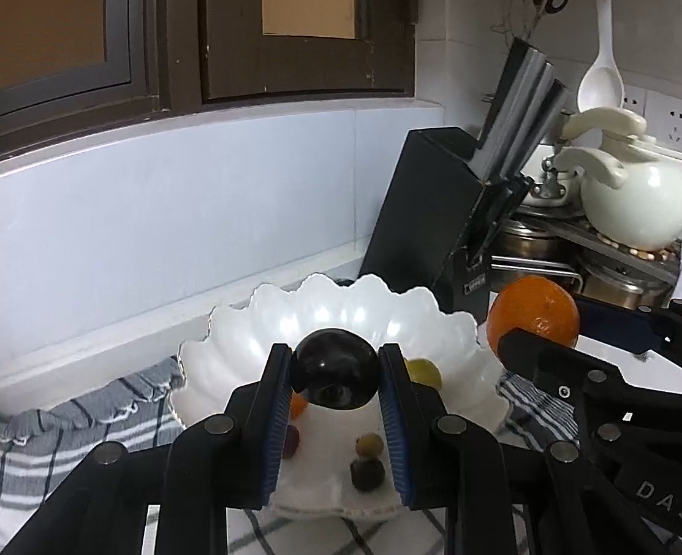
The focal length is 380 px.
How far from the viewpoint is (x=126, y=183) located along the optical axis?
0.31 m

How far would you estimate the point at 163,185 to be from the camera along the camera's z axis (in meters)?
0.34

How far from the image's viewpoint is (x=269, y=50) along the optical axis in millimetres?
402

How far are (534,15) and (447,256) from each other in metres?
0.40

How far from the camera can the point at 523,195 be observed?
34.3 centimetres

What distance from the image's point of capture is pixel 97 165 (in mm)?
284

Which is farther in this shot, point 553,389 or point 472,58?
point 472,58

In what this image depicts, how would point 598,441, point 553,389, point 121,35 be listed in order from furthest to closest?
point 121,35, point 553,389, point 598,441

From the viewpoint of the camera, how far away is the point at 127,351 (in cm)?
36.0

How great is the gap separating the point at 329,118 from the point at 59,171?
0.31 m

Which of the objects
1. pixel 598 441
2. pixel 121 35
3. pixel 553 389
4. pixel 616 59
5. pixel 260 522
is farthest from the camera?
pixel 616 59

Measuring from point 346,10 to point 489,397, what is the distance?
1.768 ft

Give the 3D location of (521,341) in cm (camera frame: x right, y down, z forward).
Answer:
(7.1, 2.6, 13.5)

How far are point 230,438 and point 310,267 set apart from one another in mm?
421

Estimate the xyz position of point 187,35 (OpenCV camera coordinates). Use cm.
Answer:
(-17.2, -27.0, 33.4)

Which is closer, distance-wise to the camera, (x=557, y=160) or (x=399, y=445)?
(x=399, y=445)

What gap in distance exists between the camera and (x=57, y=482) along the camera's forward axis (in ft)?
0.77

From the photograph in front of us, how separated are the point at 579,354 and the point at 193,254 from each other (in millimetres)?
373

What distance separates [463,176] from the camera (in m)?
0.33

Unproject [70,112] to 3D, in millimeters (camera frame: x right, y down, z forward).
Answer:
(-332, -197, 340)

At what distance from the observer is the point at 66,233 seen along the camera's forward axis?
289 millimetres

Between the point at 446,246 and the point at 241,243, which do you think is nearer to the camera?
the point at 446,246

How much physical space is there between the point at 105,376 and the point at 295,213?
0.30m
